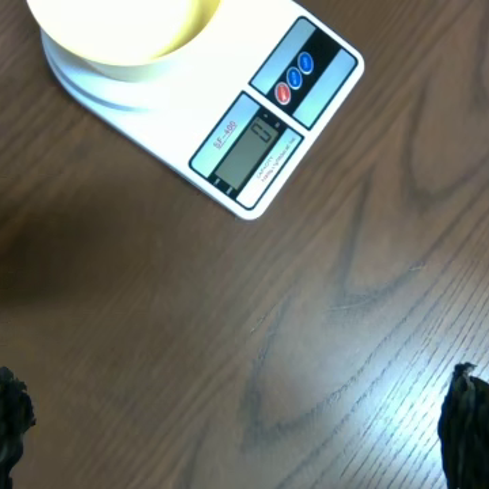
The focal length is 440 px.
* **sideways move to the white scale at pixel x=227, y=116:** left by 0.008 meters
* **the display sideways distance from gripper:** right by 0.013 meters
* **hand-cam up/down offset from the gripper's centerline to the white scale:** up by 0.017 meters
